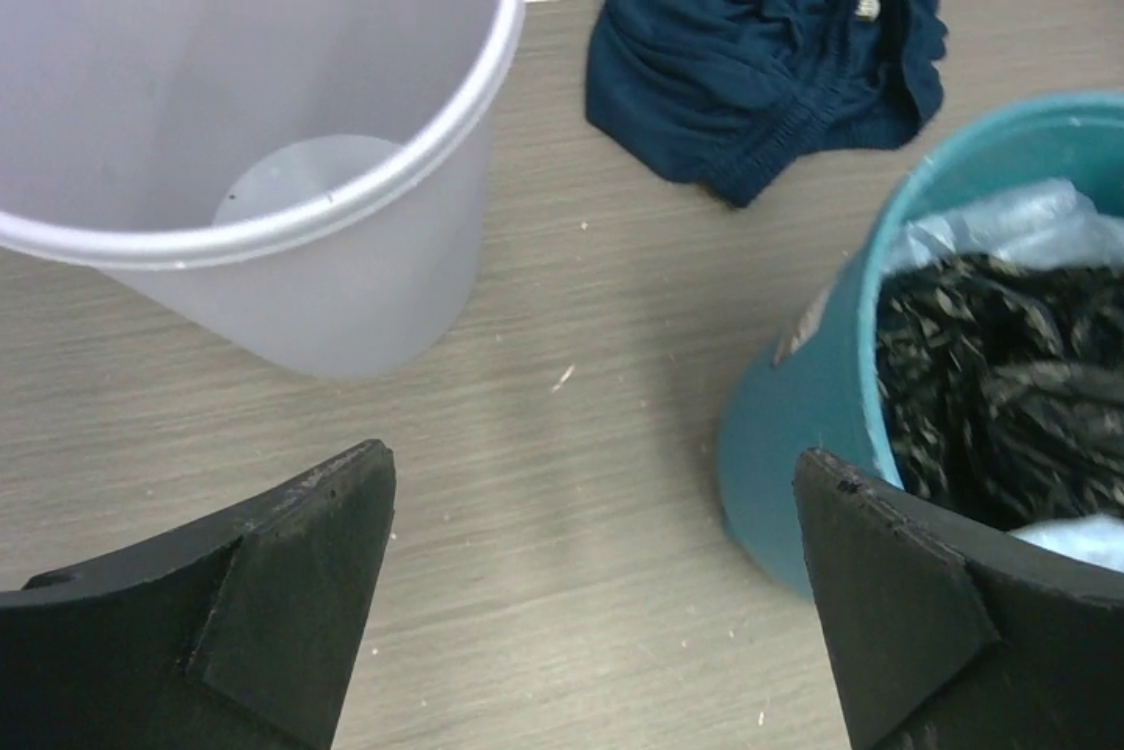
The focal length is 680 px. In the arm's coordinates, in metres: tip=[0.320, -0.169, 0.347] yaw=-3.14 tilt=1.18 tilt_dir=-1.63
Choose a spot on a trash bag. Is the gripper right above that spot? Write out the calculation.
Trash bag: at (1070, 394)
Going straight down, the gripper lands at: (529, 547)
Gap right in the image ~ 0.199 m
Gap up in the image ~ 0.046 m
Image right, in the arm's axes = (cos(yaw), sin(yaw)) = (cos(-3.14), sin(-3.14)) = (-1.000, -0.002)
Image up, in the arm's axes = (-sin(yaw), cos(yaw)) = (0.002, -1.000)
Move = gap right * image right + gap up * image up = 0.199 * (-1.000, -0.002) + 0.046 * (0.002, -1.000) = (-0.199, -0.046) m
Target = tip + move = (0.320, -0.169) + (-0.199, -0.046) = (0.121, -0.215) m
Distance to move = sqrt((-0.199)**2 + (-0.046)**2) = 0.204 m
Lined up (within 0.02 m)? 0.204 >= 0.02, so no
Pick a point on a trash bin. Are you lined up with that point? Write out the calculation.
Trash bin: at (216, 149)
Going straight down, the gripper lands at: (529, 547)
Gap right in the image ~ -0.226 m
Gap up in the image ~ 0.257 m
Image right, in the arm's axes = (cos(yaw), sin(yaw)) = (cos(-3.14), sin(-3.14)) = (-1.000, -0.002)
Image up, in the arm's axes = (-sin(yaw), cos(yaw)) = (0.002, -1.000)
Move = gap right * image right + gap up * image up = -0.226 * (-1.000, -0.002) + 0.257 * (0.002, -1.000) = (0.227, -0.257) m
Target = tip + move = (0.320, -0.169) + (0.227, -0.257) = (0.547, -0.426) m
Distance to move = sqrt(0.227**2 + (-0.257)**2) = 0.343 m
Lined up (within 0.02 m)? 0.343 >= 0.02, so no
